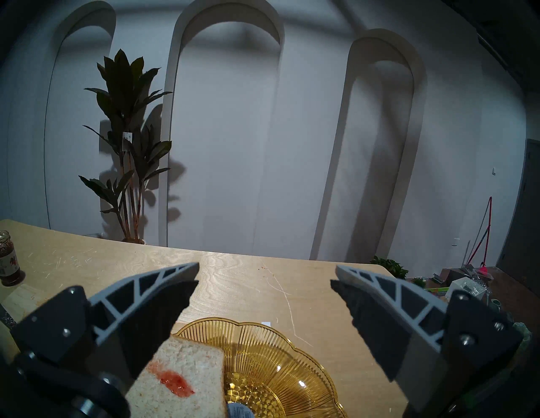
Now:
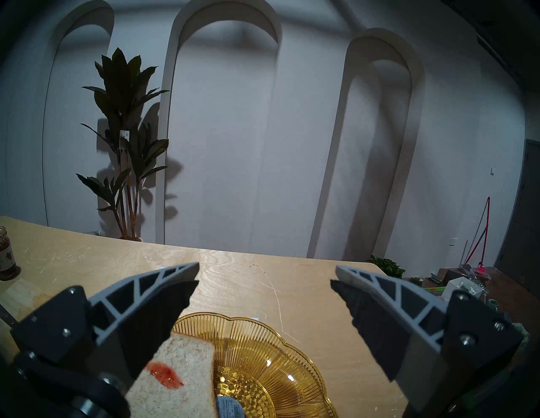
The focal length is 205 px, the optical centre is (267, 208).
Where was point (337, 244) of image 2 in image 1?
[340, 246]
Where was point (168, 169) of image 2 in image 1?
[171, 171]
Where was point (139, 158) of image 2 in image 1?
[142, 160]
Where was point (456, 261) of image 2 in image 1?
[459, 261]
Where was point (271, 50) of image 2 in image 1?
[274, 52]
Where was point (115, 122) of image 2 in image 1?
[118, 124]
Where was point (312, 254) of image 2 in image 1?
[316, 256]
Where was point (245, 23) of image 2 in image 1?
[247, 25]
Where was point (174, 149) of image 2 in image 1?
[176, 150]
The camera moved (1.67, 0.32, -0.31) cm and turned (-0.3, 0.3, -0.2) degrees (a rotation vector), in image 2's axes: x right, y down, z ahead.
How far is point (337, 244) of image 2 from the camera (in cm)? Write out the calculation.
Match in image 1: (340, 246)
Lens distortion: small
Corrected for the turn = (340, 246) rotated by (0.3, -0.3, 0.2) degrees = (339, 245)
Disparity in x = 339 - 337 = 2 px, too small to triangulate
Estimated depth ~ 202.5 cm
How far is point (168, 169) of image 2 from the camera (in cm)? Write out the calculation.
Match in image 1: (171, 171)
Lens distortion: small
Corrected for the turn = (171, 171) rotated by (0.3, -0.3, 0.2) degrees = (170, 169)
Disparity in x = 170 - 168 = 2 px, too small to triangulate
Estimated depth ~ 168.6 cm
